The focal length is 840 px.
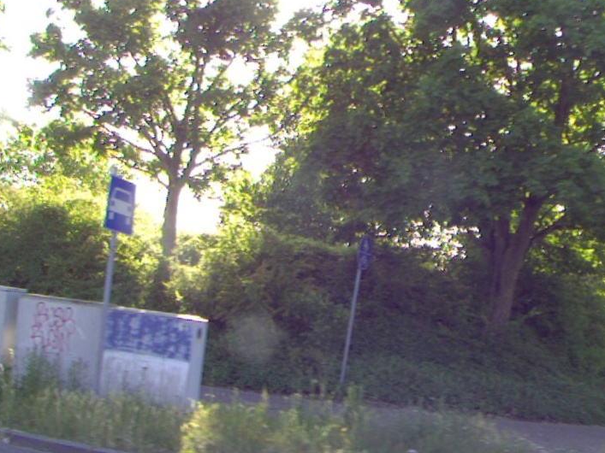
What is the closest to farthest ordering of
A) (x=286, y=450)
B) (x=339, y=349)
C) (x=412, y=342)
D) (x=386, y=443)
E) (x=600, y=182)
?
(x=286, y=450), (x=386, y=443), (x=600, y=182), (x=339, y=349), (x=412, y=342)

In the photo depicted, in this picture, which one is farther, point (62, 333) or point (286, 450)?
point (62, 333)

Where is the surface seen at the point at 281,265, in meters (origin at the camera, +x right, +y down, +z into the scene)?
(-0.38, 0.74, 16.33)

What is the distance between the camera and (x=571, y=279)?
21.4 meters

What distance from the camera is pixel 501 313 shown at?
1844 cm

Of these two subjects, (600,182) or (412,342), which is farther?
(412,342)

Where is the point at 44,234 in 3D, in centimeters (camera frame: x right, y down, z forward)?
(-579, 23, 1967)

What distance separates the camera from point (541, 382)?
1734 cm

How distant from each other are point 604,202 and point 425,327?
5.96 m

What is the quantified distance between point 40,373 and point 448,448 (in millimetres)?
4971

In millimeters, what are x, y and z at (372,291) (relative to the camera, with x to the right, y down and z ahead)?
(1650, 1461, 19508)

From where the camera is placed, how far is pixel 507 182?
13.5 meters

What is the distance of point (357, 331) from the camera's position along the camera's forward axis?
17222mm

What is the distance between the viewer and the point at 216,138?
18.7 metres

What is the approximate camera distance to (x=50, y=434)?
8.72 meters

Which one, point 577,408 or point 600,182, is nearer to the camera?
point 600,182

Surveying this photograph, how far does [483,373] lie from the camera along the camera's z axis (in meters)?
16.9

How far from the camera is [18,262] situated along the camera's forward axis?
19.0 m

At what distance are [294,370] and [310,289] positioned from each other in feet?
6.44

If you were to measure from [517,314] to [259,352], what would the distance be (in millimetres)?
7427

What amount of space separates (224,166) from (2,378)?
27.6ft

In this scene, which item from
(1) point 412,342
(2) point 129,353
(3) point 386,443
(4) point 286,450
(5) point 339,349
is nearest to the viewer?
(4) point 286,450

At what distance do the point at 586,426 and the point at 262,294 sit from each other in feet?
21.8
